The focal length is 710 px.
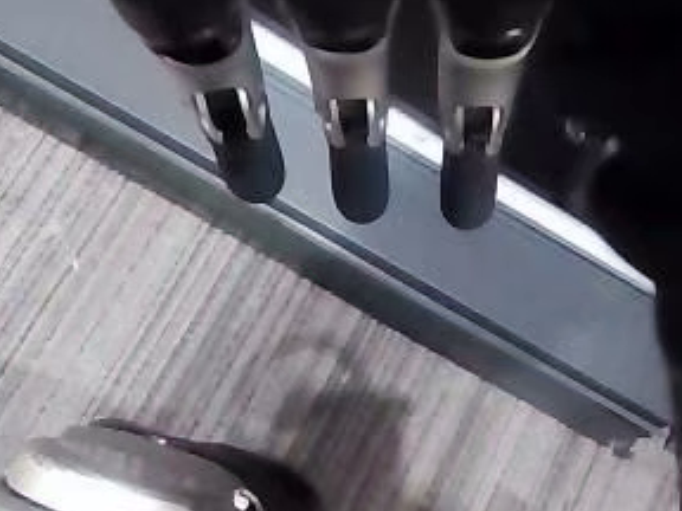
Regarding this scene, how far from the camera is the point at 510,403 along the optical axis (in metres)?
0.59

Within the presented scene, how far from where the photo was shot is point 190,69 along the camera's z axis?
136 mm

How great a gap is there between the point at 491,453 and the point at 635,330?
0.18 meters

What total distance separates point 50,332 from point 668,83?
57.6 centimetres

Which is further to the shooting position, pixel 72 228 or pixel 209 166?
pixel 72 228

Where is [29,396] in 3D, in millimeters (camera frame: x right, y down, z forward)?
(-229, 107, 563)

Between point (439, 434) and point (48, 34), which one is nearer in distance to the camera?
point (48, 34)

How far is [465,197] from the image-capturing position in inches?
7.05

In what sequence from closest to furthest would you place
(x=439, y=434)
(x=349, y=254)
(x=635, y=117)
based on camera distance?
(x=635, y=117)
(x=349, y=254)
(x=439, y=434)

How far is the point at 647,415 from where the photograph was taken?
0.45 meters

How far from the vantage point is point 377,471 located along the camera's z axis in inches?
22.24

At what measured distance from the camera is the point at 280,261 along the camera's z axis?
611 mm

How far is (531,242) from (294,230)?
0.15 m

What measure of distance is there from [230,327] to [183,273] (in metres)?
0.06

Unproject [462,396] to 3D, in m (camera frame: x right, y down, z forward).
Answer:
(0.103, 0.118, 0.590)

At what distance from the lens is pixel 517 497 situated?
0.57 meters

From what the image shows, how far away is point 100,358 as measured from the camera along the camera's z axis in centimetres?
57.6

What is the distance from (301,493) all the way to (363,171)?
42.8 centimetres

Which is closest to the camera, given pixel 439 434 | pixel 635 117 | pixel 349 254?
pixel 635 117

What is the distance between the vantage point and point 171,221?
2.014 ft

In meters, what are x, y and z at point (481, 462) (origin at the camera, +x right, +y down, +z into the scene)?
(0.117, 0.172, 0.574)

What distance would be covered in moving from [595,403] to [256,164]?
357 mm
